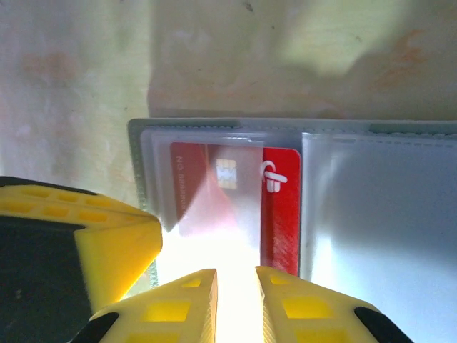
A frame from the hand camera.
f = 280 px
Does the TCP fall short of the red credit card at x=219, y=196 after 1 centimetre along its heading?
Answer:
Yes.
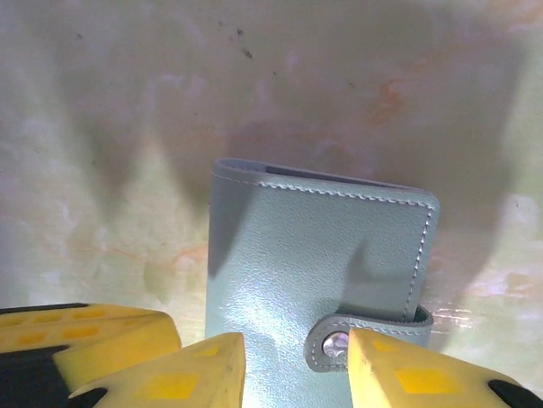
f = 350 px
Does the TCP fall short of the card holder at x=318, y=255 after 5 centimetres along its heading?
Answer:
No.
